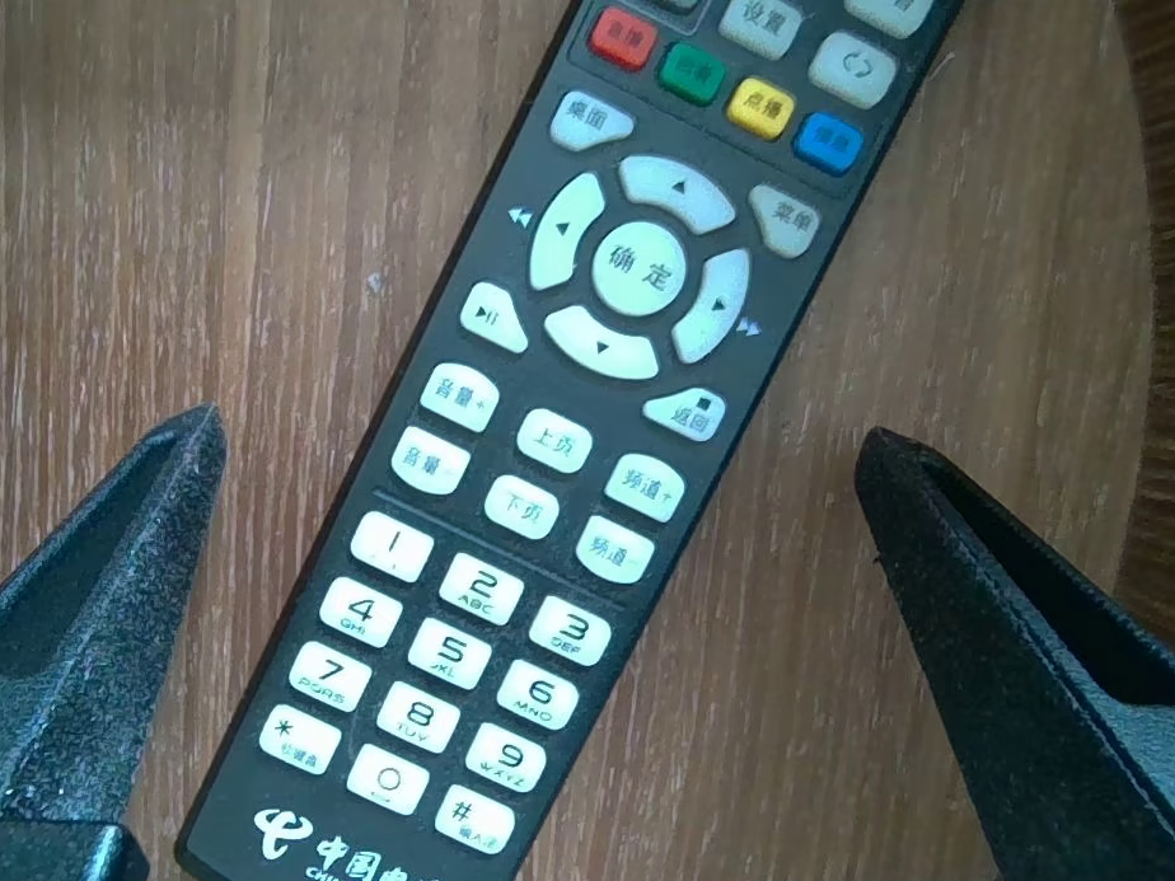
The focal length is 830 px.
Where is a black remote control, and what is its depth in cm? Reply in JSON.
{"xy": [716, 106], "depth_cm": 11.1}
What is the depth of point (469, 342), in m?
0.115
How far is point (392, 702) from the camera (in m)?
0.121
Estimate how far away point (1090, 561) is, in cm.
13.8
